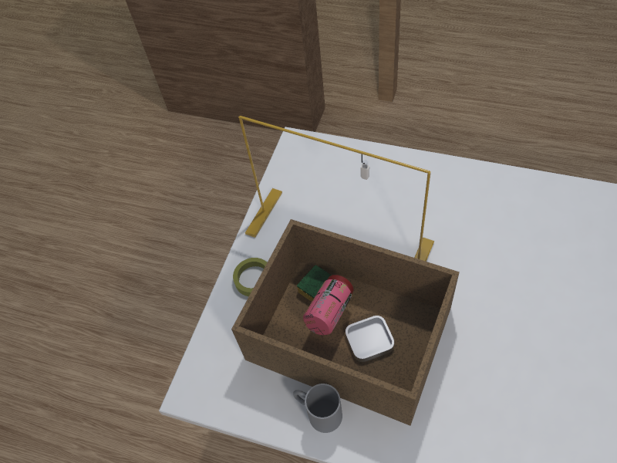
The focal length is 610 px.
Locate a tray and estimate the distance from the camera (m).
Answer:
[369,339], 1.404 m

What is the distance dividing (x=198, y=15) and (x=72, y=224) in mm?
1101

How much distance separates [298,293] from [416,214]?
1.249 feet

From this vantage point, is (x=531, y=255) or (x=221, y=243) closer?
(x=531, y=255)

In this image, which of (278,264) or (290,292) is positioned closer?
(278,264)

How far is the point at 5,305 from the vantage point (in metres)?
2.574

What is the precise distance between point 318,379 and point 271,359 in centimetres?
11.2

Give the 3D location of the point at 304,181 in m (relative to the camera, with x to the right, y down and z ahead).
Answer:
(-0.012, -0.139, 1.689)

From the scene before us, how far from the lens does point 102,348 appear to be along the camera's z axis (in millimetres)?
2421

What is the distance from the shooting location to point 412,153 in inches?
67.44

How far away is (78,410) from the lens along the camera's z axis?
228.6 centimetres

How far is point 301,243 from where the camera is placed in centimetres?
146.0

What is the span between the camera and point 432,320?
141.9 centimetres

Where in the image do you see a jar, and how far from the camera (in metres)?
[328,305], 1.329 metres

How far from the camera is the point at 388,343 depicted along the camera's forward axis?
1.394 meters

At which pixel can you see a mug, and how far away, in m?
(321, 407), 1.327 m

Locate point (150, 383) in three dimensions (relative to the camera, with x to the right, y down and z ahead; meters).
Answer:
(-0.604, 0.584, 2.319)

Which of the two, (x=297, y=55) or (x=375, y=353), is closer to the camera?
(x=375, y=353)

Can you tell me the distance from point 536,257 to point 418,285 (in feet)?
1.089

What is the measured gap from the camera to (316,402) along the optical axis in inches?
52.34
